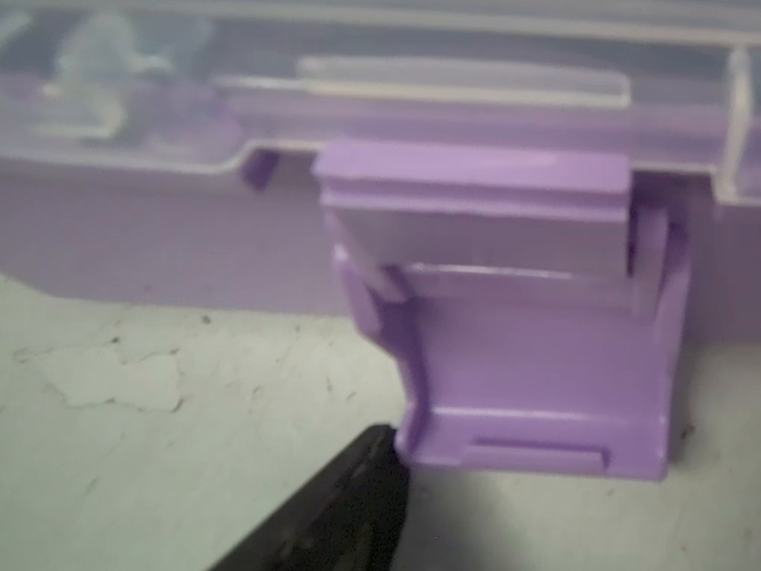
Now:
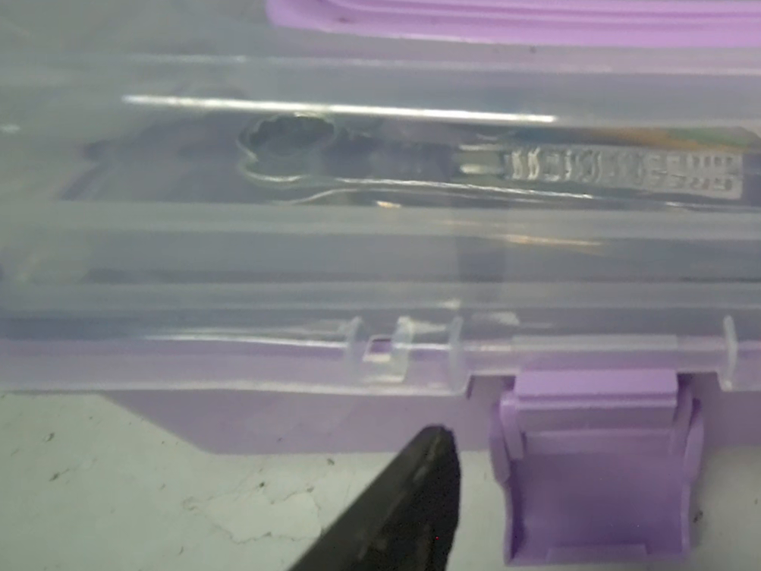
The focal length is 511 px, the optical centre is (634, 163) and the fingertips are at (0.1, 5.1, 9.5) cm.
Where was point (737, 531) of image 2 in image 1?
[741, 457]
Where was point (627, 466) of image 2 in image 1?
[574, 332]
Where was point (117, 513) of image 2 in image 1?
out of view
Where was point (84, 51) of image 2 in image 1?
out of view
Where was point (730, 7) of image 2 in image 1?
out of view
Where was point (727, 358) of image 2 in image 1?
[730, 133]
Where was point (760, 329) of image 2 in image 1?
out of view
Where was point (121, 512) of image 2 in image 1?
out of view
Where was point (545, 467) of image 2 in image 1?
[451, 324]
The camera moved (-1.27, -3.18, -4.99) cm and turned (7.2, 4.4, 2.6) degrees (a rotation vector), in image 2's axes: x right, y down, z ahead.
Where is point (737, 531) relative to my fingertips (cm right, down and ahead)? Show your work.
Same point in image 1: (741, 457)
Lens distortion: small, but non-square pixels can throw off triangulation
Depth ≈ 14.6 cm
Right of the camera ≈ 2.9 cm
Down from the camera ≈ 9.8 cm
Offset = (right, down, depth) - fingertips = (2.9, 9.8, 14.6) - (0.1, 5.1, 9.5) = (2.8, 4.7, 5.1) cm
Between the fingers? no
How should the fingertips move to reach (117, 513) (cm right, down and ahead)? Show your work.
Same point in image 1: out of view, so can't triangulate
Depth ≈ 14.1 cm
Right of the camera ≈ -14.3 cm
Down from the camera ≈ 9.0 cm
Offset = (right, down, depth) - fingertips = (-14.3, 9.0, 14.1) - (0.1, 5.1, 9.5) = (-14.4, 3.9, 4.6) cm
Between the fingers? no
